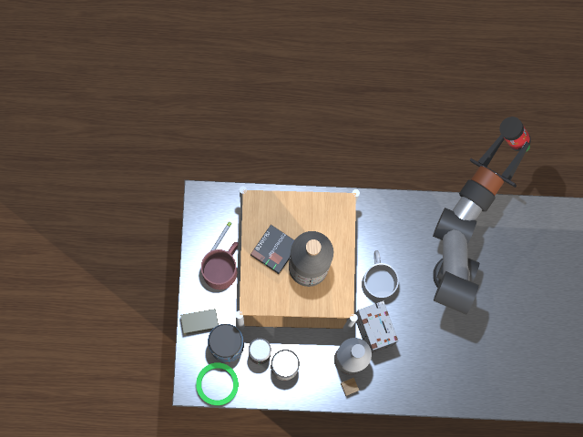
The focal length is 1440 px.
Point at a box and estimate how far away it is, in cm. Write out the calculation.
Position in the image: (376, 327)
Edges: (368, 307), (383, 348)
Size in pixels = √((383 - 368)² + (348 - 307)²) = 44 px
Physical size ≈ 9.9 cm
Distance = focal length · physical size / size in pixels = 1440 · 9.9 / 44 = 324.0 cm
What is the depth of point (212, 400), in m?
3.39
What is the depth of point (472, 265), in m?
3.34
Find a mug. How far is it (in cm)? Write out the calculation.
Position in the image: (380, 280)
Edges: (366, 271), (397, 285)
Size in pixels = √((397 - 366)² + (285 - 271)²) = 34 px
Physical size ≈ 8.1 cm
Distance = focal length · physical size / size in pixels = 1440 · 8.1 / 34 = 343.1 cm
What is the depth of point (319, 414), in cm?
419.6
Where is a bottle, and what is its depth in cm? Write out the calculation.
Position in the image: (352, 356)
Edges: (341, 345), (364, 368)
Size in pixels = √((364 - 341)² + (368 - 345)²) = 33 px
Physical size ≈ 7.3 cm
Distance = focal length · physical size / size in pixels = 1440 · 7.3 / 33 = 318.5 cm
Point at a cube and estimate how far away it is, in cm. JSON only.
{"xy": [349, 386], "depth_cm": 339.4}
